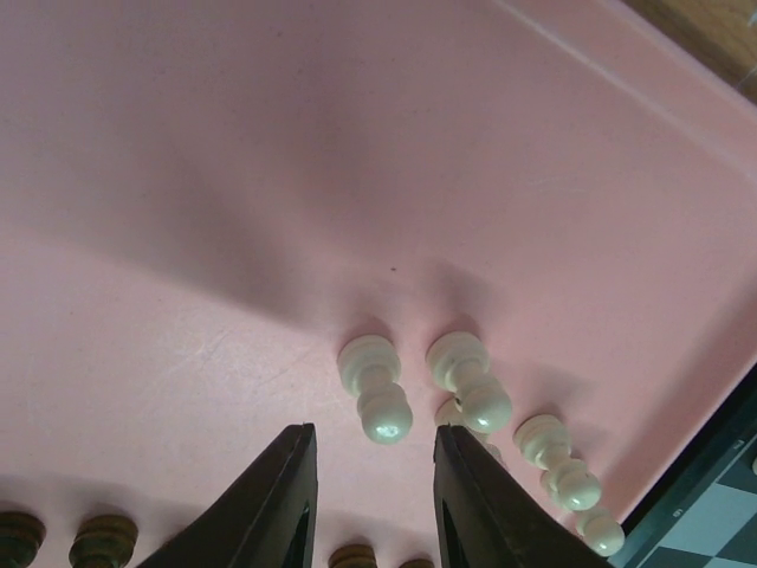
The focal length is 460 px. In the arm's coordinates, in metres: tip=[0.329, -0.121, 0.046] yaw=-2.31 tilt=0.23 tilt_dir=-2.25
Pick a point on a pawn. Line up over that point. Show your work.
Pawn: at (369, 361)
Spot straight below the gripper: (365, 417)
Offset right in the image ≈ 0.004 m
Offset up in the image ≈ 0.006 m
Image right, in the arm's axes = (cos(yaw), sin(yaw)) = (cos(-2.31), sin(-2.31)) = (-0.674, -0.739)
Image up, in the arm's axes = (-sin(yaw), cos(yaw)) = (0.739, -0.674)
Move = offset right · image right + offset up · image up = 0.004 · (-0.674, -0.739) + 0.006 · (0.739, -0.674) = (0.002, -0.007) m
New position = tip + move = (0.329, -0.121) + (0.002, -0.007) = (0.331, -0.128) m
Length of the move = √(0.002² + (-0.007)²) = 0.007 m
Lined up to begin with (within 0.02 m)? 0.007 < 0.02, so yes
